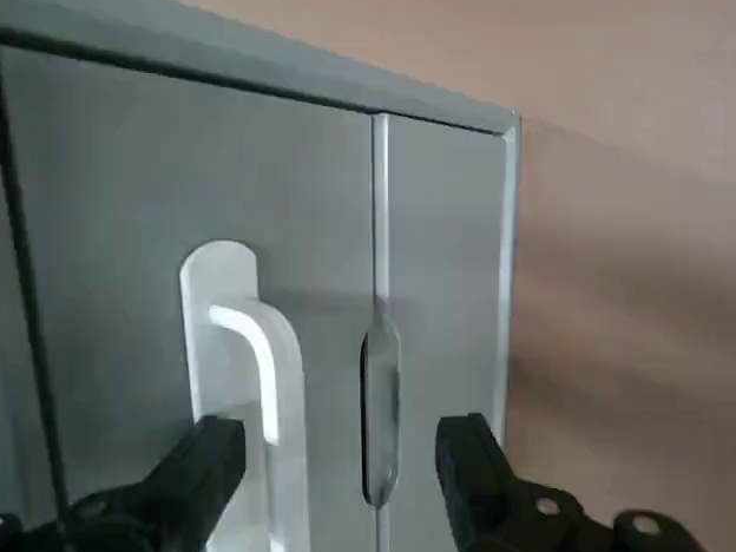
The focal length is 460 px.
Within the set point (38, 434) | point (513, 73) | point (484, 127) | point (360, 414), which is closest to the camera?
point (38, 434)

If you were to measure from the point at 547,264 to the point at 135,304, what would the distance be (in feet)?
0.935

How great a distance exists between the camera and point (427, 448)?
0.286 metres

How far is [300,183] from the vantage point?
0.184 meters

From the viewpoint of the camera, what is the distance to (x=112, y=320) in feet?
0.437

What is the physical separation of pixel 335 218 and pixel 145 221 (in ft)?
0.276

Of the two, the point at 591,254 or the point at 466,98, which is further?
the point at 591,254

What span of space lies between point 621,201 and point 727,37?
0.335 feet

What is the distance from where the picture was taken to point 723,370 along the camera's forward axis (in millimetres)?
279

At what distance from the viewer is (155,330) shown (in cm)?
14.4

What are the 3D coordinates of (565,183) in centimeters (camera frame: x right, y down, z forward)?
(13.9, -6.5, 32.0)

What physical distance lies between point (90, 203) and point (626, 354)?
325 mm

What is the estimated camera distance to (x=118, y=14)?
119mm

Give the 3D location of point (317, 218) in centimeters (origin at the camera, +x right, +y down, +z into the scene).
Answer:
(-2.1, -2.4, 19.4)

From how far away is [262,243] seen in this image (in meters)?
0.173

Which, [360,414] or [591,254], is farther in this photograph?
[591,254]

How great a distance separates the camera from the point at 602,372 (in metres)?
0.323

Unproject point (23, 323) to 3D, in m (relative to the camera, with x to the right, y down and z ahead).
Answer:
(-0.088, 0.012, 0.116)

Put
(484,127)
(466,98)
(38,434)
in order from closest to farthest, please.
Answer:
(38,434)
(466,98)
(484,127)

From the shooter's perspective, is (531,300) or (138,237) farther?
(531,300)

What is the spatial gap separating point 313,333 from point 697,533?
0.999 ft

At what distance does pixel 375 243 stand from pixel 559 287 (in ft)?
0.573

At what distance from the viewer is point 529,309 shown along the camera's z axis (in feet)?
1.149
